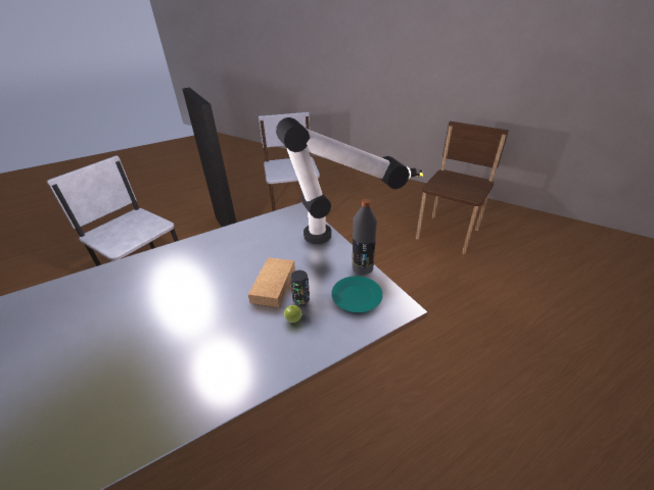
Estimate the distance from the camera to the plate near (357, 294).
4.2 ft
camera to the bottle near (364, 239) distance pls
4.2 ft
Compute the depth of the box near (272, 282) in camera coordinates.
4.2 ft
